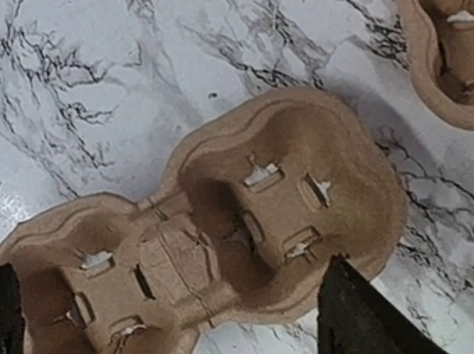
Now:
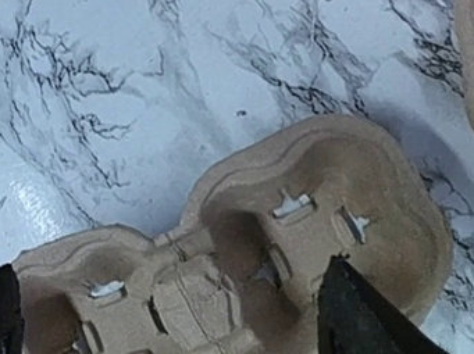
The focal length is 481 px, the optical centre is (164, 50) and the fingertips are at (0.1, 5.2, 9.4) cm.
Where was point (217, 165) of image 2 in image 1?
[191, 135]
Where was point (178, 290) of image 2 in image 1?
[161, 246]
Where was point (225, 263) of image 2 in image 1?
[202, 222]
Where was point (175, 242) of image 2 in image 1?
[157, 205]
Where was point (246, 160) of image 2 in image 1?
[216, 129]
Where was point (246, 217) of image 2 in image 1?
[220, 187]
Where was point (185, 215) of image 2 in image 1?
[165, 180]
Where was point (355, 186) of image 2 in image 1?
[316, 153]
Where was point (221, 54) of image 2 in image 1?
[193, 45]
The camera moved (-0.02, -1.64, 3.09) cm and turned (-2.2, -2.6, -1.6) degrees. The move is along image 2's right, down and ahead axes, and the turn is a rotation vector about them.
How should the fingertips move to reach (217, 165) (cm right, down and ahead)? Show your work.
Same point in image 1: (191, 135)
Lens distortion: small
With the camera's turn undone = (191, 135) rotated by (2.2, 2.6, 1.6) degrees = (211, 117)
Disparity in y = 117 - 165 = -48 px
Pixels from centre = 117 - 50 = 67 px
Depth = (focal length * move down - pixels from centre * move ahead) / disparity = (481 * (-1.64) - 67 * 3.09) / (-48) = (-788.84 - 207.03) / (-48) = -995.87 / (-48) = 20.7 cm
Right of the camera = (x - centre x) * depth / focal length = (217 - 164) * 20.7 / 481 = 2.3 cm
Down from the camera = (y - centre y) * depth / focal length = (165 - 50) * 20.7 / 481 = 4.9 cm
From the fingertips = (right, down, depth) - fingertips = (2.3, 4.9, 20.7) - (0.1, 5.2, 9.4) = (2.2, -0.3, 11.3) cm
Between the fingers? no
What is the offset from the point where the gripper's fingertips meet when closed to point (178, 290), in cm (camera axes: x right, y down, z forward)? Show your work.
Same point in image 1: (161, 246)
Lens distortion: too large to triangulate
Depth ≈ 17.9 cm
Right of the camera ≈ 0.6 cm
Down from the camera ≈ 9.8 cm
From the fingertips = (right, down, depth) - fingertips = (0.6, 9.8, 17.9) - (0.1, 5.2, 9.4) = (0.5, 4.6, 8.5) cm
Between the fingers? no
